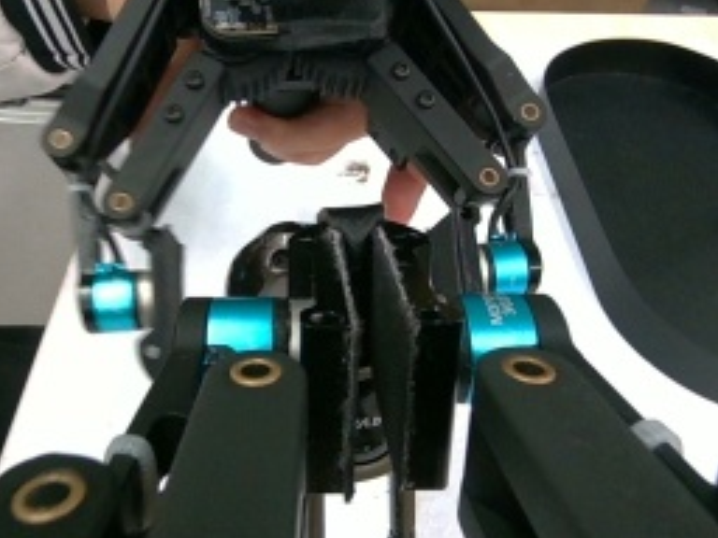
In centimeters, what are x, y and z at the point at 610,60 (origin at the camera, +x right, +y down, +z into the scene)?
(19.1, -16.1, 48.6)

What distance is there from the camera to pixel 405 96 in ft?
0.545

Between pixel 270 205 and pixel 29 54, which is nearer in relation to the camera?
pixel 29 54

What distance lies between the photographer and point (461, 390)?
87mm

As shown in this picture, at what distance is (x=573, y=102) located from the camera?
0.466 meters

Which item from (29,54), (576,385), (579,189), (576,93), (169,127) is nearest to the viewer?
(576,385)

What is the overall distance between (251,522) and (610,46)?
0.509m

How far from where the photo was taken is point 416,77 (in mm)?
168

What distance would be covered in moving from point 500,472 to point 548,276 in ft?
0.981

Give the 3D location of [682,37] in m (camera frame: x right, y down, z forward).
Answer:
(0.293, -0.212, 0.584)

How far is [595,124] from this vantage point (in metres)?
0.451

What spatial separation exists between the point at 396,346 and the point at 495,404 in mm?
23

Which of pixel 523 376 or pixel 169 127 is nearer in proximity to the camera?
pixel 523 376

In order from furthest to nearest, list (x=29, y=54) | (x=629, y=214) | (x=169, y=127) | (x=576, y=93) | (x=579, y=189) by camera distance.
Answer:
(x=576, y=93), (x=629, y=214), (x=579, y=189), (x=29, y=54), (x=169, y=127)

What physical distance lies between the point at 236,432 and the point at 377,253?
48 mm

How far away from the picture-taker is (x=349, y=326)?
0.277 feet

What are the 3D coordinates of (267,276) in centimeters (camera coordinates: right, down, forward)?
(-2.1, 0.1, 13.6)

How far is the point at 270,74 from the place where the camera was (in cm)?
17.0

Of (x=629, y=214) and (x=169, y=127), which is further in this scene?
(x=629, y=214)

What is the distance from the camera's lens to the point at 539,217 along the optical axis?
1.276ft

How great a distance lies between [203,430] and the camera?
0.060 meters

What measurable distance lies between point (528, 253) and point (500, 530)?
0.098 meters

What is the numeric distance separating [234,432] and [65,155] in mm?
114
